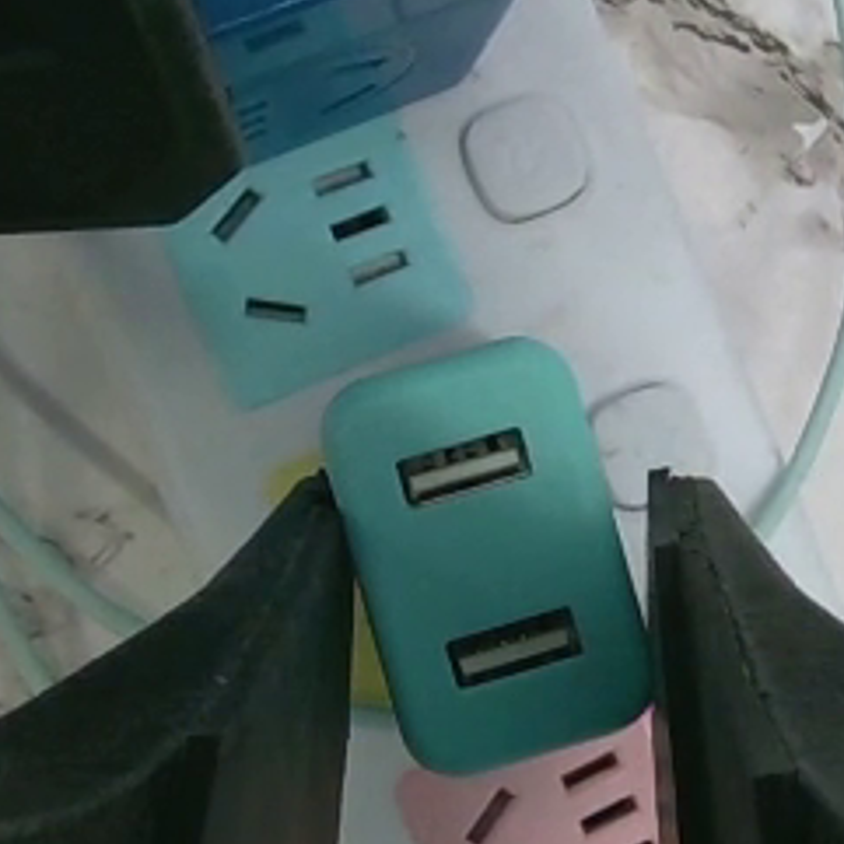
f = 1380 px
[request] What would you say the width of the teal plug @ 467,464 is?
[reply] Best guess: 2.4 cm.
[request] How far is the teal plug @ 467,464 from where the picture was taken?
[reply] Looks like 13.3 cm.
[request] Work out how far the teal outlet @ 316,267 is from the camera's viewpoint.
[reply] 18.5 cm, roughly.
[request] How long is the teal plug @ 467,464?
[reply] 3.9 cm.
